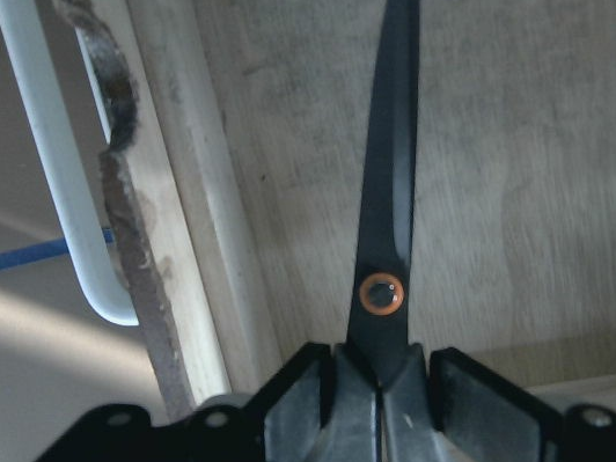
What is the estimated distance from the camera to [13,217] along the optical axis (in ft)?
1.074

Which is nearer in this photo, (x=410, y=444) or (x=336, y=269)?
(x=410, y=444)

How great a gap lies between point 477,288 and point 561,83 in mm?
84

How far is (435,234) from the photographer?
8.32 inches

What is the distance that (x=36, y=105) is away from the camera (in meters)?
0.189

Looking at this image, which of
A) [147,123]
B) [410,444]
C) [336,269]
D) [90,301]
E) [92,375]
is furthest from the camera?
[92,375]

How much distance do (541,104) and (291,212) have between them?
0.104m

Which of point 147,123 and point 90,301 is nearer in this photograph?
point 147,123

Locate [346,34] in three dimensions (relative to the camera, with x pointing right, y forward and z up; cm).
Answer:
(1.4, 20.0, 7.3)

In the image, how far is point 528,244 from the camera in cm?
20.8

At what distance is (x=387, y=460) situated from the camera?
127 millimetres

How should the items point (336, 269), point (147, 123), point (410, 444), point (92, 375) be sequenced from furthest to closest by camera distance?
point (92, 375), point (336, 269), point (147, 123), point (410, 444)

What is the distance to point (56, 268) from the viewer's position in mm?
334

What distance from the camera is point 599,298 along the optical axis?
20.9cm

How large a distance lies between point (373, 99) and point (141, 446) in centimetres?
8.5

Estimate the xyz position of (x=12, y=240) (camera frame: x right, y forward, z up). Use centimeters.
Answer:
(-17.4, 33.0, -0.5)

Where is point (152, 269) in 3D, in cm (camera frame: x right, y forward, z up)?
(-4.5, 16.0, -1.1)

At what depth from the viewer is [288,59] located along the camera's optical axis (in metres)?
0.206

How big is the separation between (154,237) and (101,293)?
50mm

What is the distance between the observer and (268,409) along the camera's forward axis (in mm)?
108

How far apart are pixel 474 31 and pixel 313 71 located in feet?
0.200

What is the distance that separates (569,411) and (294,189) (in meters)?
0.139

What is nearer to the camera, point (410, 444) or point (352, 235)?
point (410, 444)
